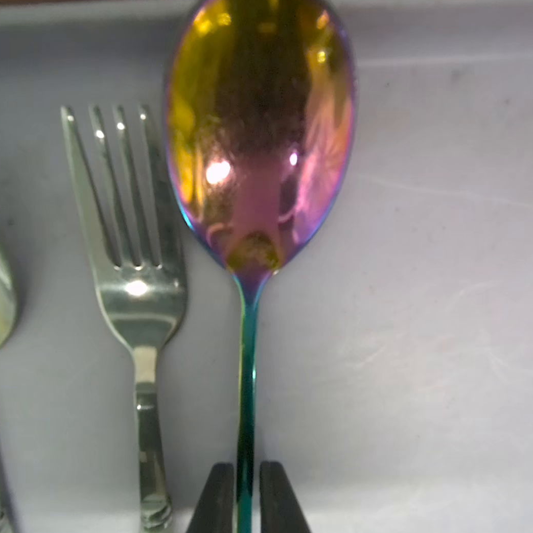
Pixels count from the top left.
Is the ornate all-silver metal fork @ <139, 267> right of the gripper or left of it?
Looks like left.
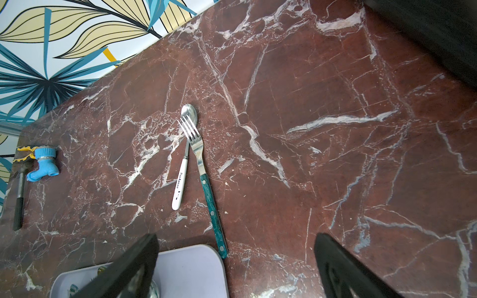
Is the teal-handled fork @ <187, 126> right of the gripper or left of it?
Looks like left.
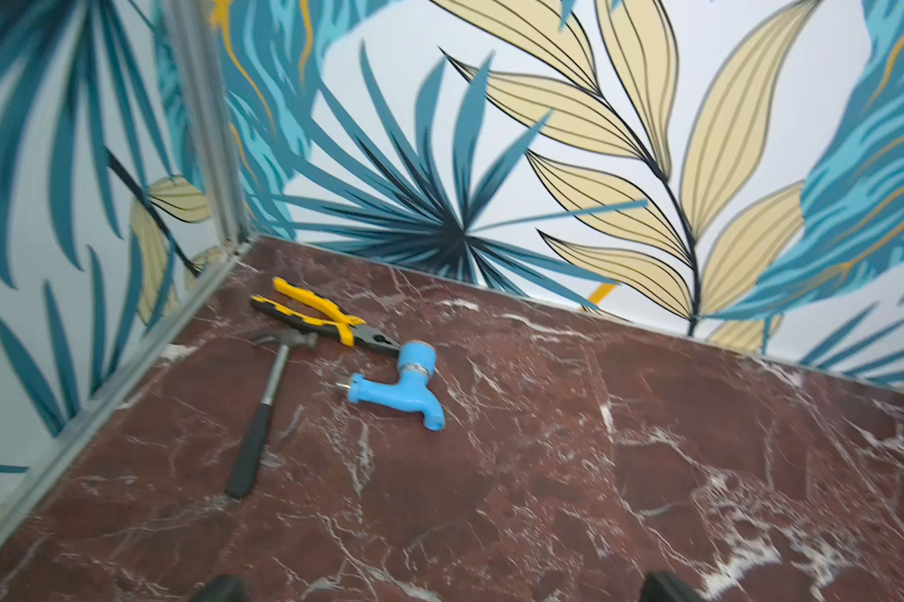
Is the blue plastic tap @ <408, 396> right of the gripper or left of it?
Looks like left.
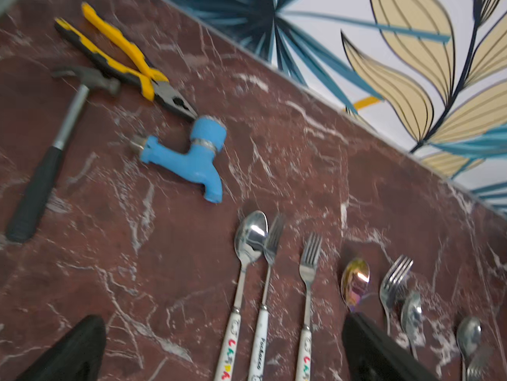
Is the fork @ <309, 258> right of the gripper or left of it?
Looks like right.
